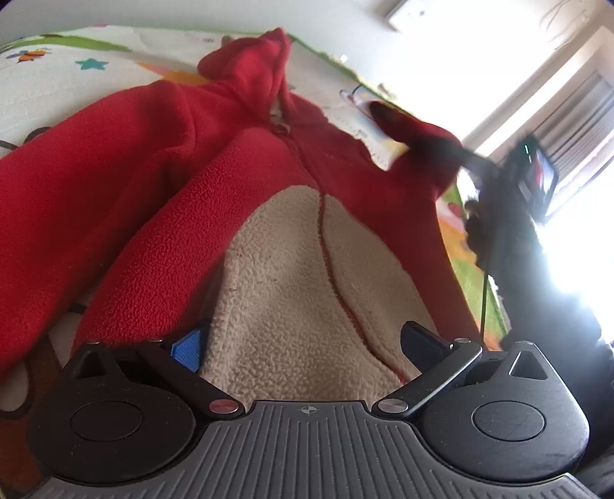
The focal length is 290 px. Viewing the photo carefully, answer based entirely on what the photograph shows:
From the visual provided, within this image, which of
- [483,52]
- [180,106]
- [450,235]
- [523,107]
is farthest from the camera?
[523,107]

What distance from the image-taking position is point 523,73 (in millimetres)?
1098

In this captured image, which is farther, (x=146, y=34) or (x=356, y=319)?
(x=146, y=34)

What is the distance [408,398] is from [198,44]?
791mm

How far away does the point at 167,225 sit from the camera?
0.13m

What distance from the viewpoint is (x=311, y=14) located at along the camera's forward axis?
2.316 feet

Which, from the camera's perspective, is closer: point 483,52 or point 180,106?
point 180,106

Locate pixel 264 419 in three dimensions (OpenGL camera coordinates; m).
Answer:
(-0.010, -0.036, -0.058)

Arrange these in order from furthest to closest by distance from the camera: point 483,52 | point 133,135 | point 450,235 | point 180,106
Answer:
point 483,52 → point 450,235 → point 180,106 → point 133,135

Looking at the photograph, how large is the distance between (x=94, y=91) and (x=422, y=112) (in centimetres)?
143.9

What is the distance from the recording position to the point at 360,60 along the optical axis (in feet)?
3.02

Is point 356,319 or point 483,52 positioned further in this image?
point 483,52

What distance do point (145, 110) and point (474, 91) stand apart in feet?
5.41

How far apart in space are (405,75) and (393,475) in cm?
135.6

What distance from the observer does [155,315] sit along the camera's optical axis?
0.11 metres

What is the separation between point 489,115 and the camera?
1381 mm

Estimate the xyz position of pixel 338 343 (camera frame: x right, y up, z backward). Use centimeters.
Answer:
(1.8, -5.0, -16.4)

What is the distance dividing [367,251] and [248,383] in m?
0.16

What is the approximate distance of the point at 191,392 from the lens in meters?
0.07

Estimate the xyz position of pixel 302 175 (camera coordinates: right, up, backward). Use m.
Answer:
(-0.005, 0.075, -0.256)

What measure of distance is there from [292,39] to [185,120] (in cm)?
76.9

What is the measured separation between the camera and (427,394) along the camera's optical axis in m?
0.07

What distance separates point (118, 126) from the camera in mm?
148
